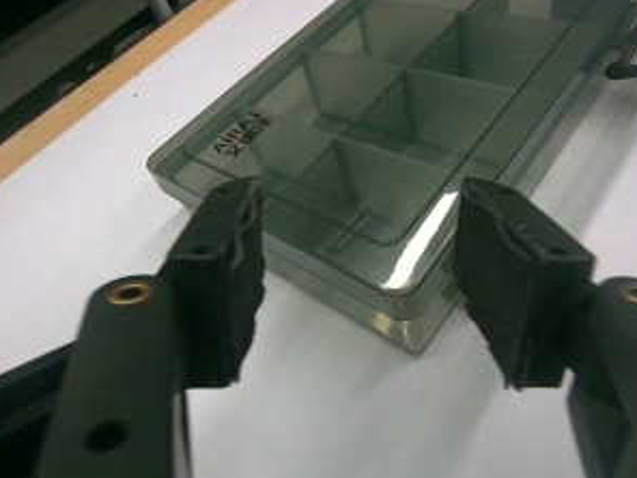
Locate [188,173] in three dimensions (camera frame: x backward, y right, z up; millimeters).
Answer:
(-193, -53, 27)

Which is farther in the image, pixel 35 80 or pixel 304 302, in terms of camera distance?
pixel 35 80

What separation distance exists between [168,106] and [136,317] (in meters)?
0.279

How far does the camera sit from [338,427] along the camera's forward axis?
155 mm

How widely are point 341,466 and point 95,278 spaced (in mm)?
154

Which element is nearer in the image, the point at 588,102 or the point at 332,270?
the point at 332,270

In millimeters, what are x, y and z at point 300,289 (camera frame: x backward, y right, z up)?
(-195, -7, -21)

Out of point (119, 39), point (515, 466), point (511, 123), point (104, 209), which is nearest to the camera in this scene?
point (515, 466)

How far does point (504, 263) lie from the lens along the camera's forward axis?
0.086 metres

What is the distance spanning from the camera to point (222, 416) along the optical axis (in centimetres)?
16.9

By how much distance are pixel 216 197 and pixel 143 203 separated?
17.4cm

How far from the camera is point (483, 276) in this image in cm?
9.6

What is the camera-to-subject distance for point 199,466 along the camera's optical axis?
0.523ft

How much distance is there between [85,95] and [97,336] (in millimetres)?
412

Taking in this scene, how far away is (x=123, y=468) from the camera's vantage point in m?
0.048

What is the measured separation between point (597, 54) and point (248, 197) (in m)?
0.158

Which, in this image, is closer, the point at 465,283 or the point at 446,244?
the point at 465,283

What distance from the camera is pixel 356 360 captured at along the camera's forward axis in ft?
0.552

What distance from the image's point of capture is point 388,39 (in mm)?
247

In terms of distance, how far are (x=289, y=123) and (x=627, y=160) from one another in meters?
0.143

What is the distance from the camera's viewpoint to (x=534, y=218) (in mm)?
88

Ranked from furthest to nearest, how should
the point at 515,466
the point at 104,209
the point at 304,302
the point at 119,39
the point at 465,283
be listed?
1. the point at 119,39
2. the point at 104,209
3. the point at 304,302
4. the point at 515,466
5. the point at 465,283

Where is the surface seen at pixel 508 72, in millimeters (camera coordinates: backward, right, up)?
(-216, 90, 79)
